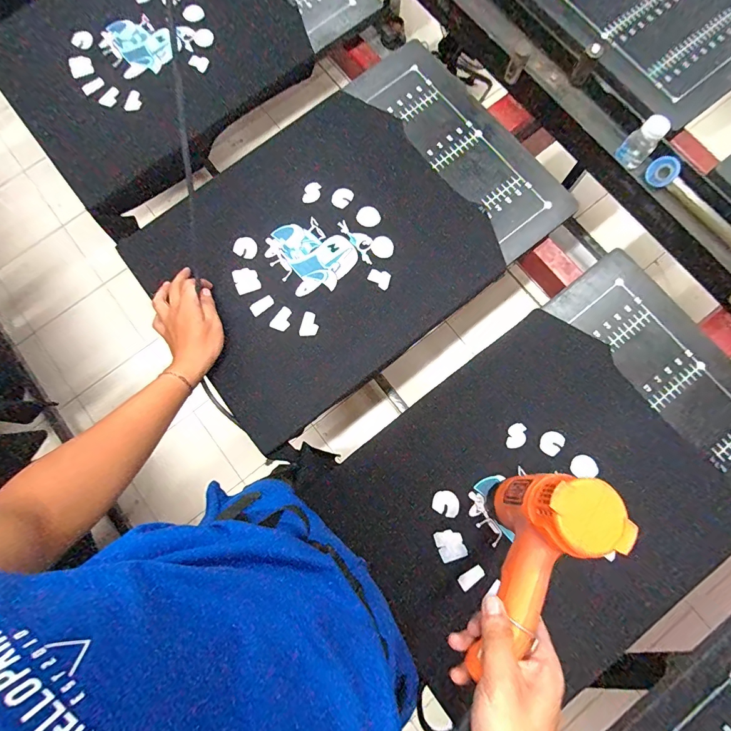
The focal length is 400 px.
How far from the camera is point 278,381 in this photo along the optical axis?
1.910 feet

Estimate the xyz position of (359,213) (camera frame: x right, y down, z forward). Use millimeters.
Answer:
(-9, -236, 614)

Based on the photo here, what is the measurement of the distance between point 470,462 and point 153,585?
39.0 centimetres

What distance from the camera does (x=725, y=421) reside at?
0.548 m

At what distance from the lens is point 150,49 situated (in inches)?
27.05

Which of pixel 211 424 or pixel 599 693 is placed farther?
pixel 211 424

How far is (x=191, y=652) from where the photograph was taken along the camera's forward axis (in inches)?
13.26

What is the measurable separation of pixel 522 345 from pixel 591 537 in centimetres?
31.8

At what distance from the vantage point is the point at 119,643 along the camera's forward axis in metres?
0.312

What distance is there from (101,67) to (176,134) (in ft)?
0.466

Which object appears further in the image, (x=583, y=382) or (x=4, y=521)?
(x=583, y=382)

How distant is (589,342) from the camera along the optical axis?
571mm

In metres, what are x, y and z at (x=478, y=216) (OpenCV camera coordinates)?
(0.172, -0.226, 0.603)

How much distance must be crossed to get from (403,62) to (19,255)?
187.0 centimetres

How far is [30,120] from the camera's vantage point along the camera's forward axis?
0.579m

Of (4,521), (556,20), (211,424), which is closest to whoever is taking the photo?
(4,521)

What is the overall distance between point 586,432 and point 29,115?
2.977 ft

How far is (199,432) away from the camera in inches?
59.13

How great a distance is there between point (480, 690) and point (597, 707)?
38.4cm

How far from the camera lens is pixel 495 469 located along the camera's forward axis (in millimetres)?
540

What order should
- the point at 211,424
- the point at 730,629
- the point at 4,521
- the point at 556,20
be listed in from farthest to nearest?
the point at 211,424
the point at 556,20
the point at 730,629
the point at 4,521

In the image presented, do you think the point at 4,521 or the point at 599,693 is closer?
the point at 4,521

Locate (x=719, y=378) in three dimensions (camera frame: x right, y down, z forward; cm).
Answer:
(49.8, 1.8, 55.7)
